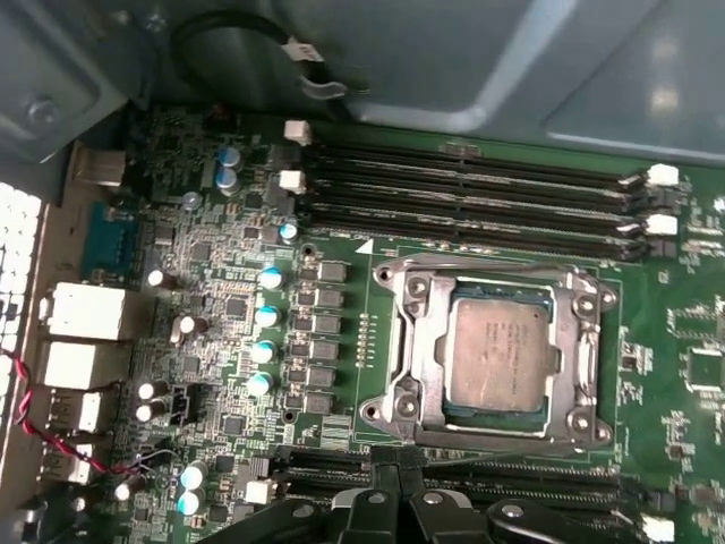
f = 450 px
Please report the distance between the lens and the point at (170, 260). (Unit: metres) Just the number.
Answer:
0.180
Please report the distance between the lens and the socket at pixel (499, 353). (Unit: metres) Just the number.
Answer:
0.175
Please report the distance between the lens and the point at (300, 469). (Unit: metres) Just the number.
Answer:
0.169
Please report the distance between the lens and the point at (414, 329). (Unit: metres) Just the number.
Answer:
0.177
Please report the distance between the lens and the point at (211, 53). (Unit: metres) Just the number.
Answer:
0.151
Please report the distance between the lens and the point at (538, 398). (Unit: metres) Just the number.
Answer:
0.174
